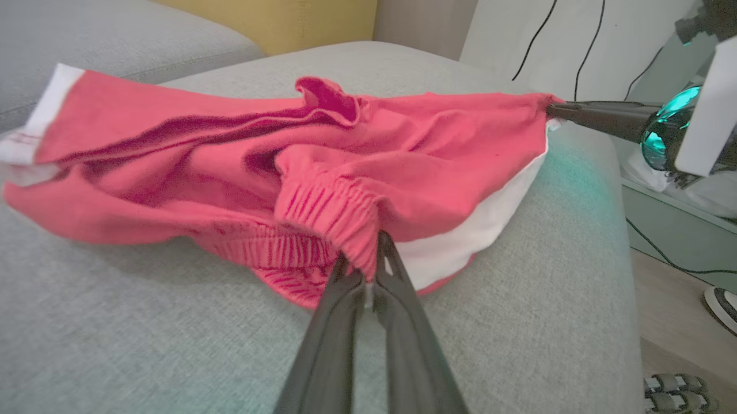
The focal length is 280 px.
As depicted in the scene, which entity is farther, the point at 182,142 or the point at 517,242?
the point at 517,242

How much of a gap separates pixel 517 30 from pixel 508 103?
801 mm

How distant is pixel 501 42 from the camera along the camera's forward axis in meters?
0.856

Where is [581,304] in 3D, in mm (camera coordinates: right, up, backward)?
(130, -52, -169)

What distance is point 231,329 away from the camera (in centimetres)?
11.5

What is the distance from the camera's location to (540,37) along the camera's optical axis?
2.628ft

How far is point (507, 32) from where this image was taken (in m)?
0.833

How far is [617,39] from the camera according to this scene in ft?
2.434

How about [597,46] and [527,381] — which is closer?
[527,381]

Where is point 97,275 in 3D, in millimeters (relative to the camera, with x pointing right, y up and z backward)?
(-122, -25, -121)

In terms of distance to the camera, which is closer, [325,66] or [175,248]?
[175,248]

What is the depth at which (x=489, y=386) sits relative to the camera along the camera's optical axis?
12.5 centimetres

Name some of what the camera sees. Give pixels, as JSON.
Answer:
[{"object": "gathered elastic waistband", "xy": [331, 213]}]

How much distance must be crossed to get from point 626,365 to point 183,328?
0.229 m

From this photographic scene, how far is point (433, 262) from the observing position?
0.135m

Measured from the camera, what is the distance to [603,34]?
74.0cm

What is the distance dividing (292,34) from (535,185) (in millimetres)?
563

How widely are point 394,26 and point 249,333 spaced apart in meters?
0.840
